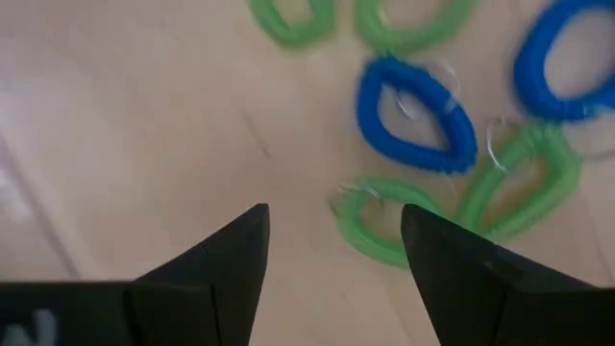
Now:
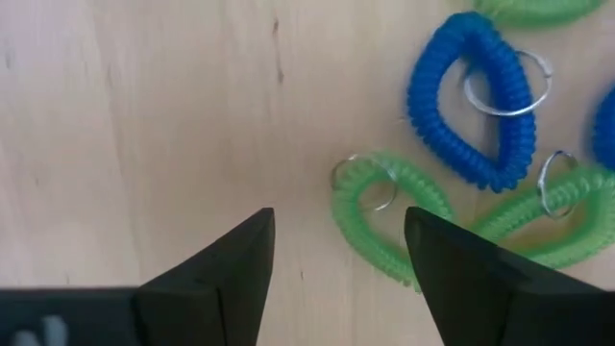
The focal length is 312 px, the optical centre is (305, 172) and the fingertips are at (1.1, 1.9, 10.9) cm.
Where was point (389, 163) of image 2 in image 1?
[369, 185]
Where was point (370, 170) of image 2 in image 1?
[356, 195]
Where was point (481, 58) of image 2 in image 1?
[401, 81]
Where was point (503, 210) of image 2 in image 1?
[475, 185]
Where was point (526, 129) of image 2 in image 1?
[457, 118]
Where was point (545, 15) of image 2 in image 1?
[431, 34]
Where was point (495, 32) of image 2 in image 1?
[401, 63]
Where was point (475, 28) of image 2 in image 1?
[384, 66]
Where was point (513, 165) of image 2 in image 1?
[464, 148]
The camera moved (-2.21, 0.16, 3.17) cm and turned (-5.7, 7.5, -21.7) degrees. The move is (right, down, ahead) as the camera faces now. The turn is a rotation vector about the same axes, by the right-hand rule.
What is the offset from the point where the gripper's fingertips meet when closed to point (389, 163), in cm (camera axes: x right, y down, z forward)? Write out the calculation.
In image 1: (369, 185)
Lens distortion: small
Corrected for the turn = (369, 185) rotated by (5.7, -7.5, 21.7) degrees = (325, 169)
Parallax in x = 325 − 389 = -64 px
Pixels from centre = 325 − 305 = 20 px
Depth = (focal length × move right − pixels from centre × move ahead) / parallax = (312 × (-2.21) − 20 × 3.17) / (-64) = (-689.52 − 63.4) / (-64) = -752.92 / (-64) = 11.8 cm
Right of the camera = (x − centre x) × depth / focal length = (389 − 305) × 11.8 / 312 = 3.2 cm
Down from the camera = (y − centre y) × depth / focal length = (163 − 172) × 11.8 / 312 = -0.3 cm
Offset = (right, down, depth) − fingertips = (3.2, -0.3, 11.8) − (1.1, 1.9, 10.9) = (2.1, -2.2, 0.9) cm
Between the fingers? no
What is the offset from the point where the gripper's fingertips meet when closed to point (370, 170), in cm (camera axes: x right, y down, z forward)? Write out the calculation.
In image 1: (356, 195)
Lens distortion: small
Corrected for the turn = (356, 195) rotated by (5.7, -7.5, 21.7) degrees = (309, 174)
Parallax in x = 309 − 370 = -61 px
Pixels from centre = 309 − 305 = 4 px
Depth = (focal length × move right − pixels from centre × move ahead) / parallax = (312 × (-2.21) − 4 × 3.17) / (-61) = (-689.52 − 12.68) / (-61) = -702.2 / (-61) = 11.5 cm
Right of the camera = (x − centre x) × depth / focal length = (370 − 305) × 11.5 / 312 = 2.4 cm
Down from the camera = (y − centre y) × depth / focal length = (170 − 172) × 11.5 / 312 = -0.1 cm
Offset = (right, down, depth) − fingertips = (2.4, -0.1, 11.5) − (1.1, 1.9, 10.9) = (1.3, -2.0, 0.6) cm
Between the fingers? maybe
